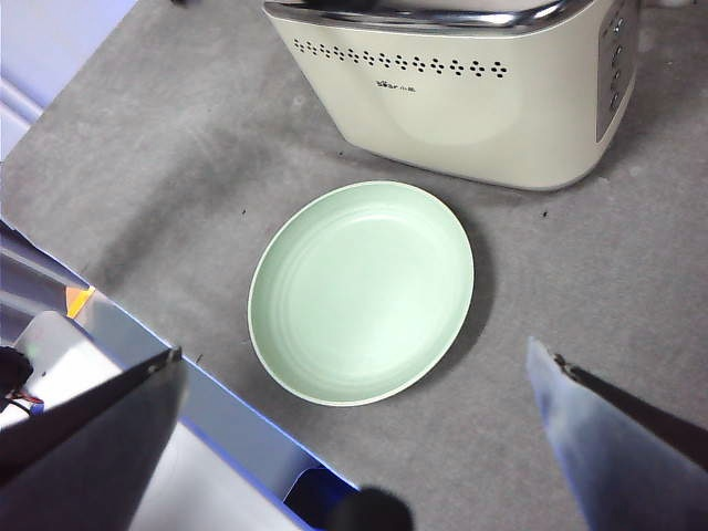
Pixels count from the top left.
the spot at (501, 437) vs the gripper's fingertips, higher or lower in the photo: lower
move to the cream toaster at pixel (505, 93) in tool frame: right 9 cm, then up 6 cm, then forward 21 cm
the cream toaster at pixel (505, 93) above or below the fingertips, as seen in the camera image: above
